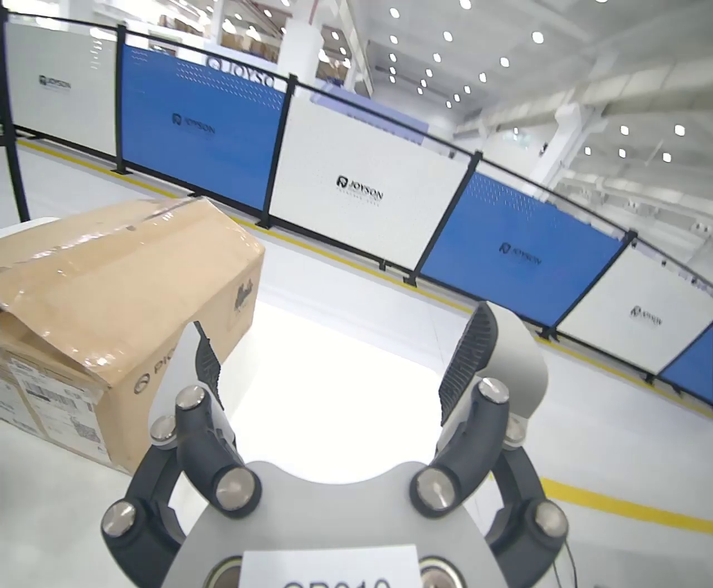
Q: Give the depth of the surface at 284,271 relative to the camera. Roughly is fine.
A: 191 centimeters
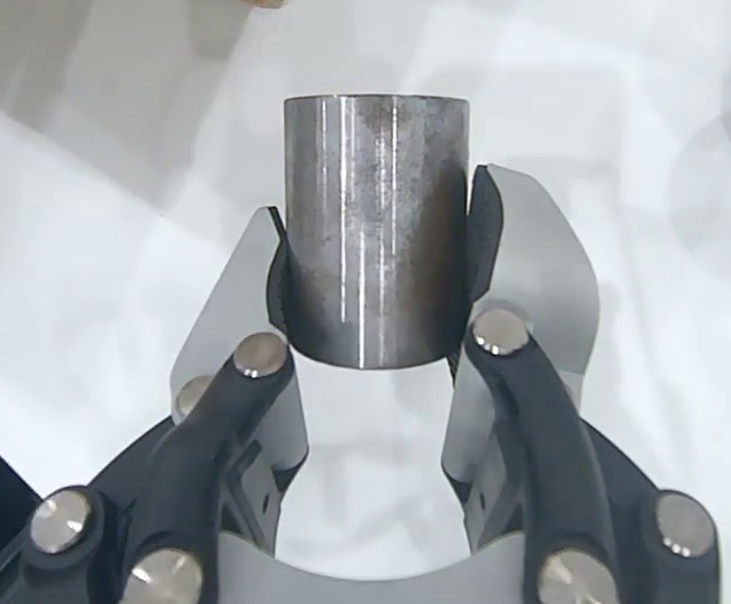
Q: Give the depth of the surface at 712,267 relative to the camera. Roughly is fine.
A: 18 centimeters
